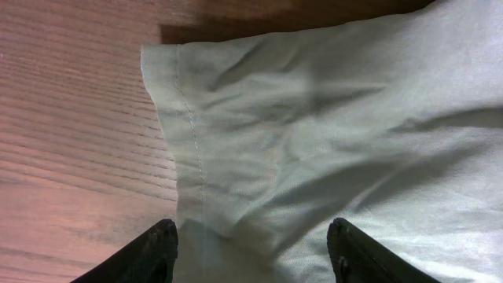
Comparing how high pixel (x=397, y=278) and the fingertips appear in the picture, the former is lower.
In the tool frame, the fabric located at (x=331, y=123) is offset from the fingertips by 4.6 cm right, 1.6 cm up and 6.9 cm forward.
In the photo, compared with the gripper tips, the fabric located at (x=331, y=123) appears higher.
